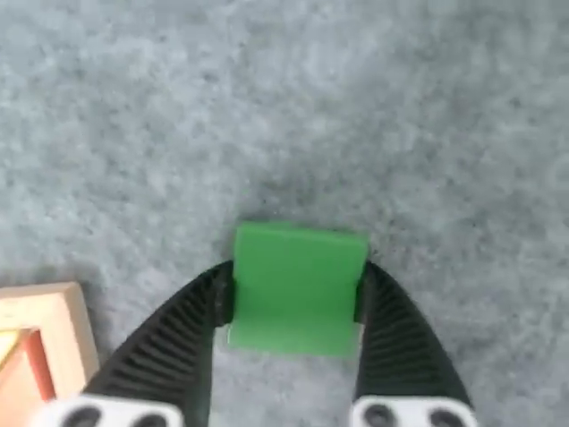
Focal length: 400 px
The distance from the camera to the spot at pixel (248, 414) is 12.3 cm.
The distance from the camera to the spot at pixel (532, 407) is 12.1 cm.
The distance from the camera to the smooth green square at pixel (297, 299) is 10.7 cm.
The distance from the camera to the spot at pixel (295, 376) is 12.0 cm.
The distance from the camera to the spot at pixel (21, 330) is 10.7 cm.
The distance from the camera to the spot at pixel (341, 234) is 10.5 cm.
